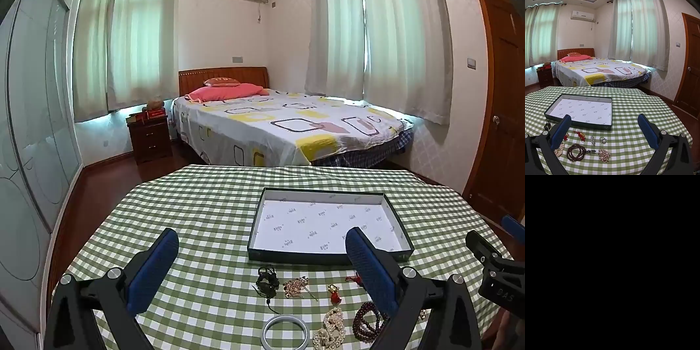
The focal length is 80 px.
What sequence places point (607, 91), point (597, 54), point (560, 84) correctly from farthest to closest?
point (597, 54), point (560, 84), point (607, 91)

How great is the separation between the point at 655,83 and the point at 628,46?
1046 millimetres

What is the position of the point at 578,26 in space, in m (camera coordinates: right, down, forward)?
(-1.123, -2.172, 2.131)

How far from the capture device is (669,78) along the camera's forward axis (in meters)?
1.39

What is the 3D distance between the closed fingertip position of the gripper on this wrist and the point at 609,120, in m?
0.25

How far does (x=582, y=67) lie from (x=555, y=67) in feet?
4.53

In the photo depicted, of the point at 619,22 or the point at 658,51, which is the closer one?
the point at 658,51

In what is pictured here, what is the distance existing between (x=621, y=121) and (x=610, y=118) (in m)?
0.05

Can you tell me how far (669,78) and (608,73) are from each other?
4.326ft

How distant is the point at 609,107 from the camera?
449 millimetres

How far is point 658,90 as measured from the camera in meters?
1.62

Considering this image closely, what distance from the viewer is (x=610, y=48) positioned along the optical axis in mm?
2209

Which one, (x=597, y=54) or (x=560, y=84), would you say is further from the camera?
(x=597, y=54)

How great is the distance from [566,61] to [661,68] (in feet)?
7.37

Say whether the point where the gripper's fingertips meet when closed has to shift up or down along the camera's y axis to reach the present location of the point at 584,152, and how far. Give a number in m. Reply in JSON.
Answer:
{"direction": "down", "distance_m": 0.171}

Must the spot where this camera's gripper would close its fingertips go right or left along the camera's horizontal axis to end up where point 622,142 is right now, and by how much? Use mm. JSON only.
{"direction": "right", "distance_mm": 54}

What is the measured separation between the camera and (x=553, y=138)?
0.05 m

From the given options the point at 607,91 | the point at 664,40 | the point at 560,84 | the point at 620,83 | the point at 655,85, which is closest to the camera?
the point at 607,91

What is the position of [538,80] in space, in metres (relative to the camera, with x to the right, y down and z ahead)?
(-2.258, -0.260, 1.763)

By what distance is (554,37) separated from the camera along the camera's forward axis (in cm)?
164.3

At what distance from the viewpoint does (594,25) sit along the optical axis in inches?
98.63

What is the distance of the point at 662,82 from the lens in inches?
59.66

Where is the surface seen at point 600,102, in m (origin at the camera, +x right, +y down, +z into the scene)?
(-0.069, 0.089, 0.487)

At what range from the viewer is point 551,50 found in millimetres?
1769

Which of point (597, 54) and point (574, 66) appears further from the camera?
point (597, 54)

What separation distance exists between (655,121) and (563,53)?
109.14 inches

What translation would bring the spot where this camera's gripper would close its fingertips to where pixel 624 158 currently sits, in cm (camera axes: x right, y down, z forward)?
(6.0, 18.6, 6.6)
